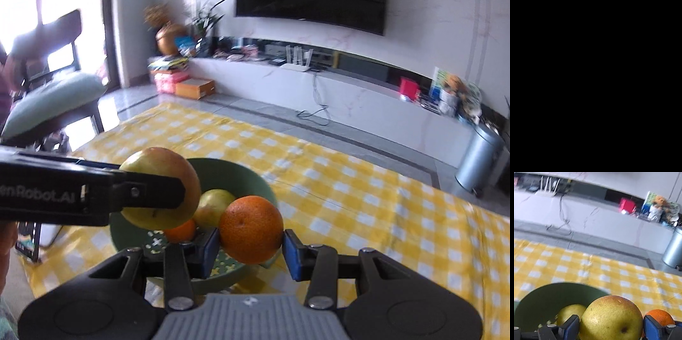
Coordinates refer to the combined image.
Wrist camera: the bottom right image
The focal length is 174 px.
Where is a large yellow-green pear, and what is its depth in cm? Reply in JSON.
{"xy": [611, 326], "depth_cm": 13.0}
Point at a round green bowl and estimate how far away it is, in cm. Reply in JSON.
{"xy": [547, 298], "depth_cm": 29.8}
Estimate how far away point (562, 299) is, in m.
0.318
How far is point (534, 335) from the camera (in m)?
0.094
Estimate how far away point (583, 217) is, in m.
1.621
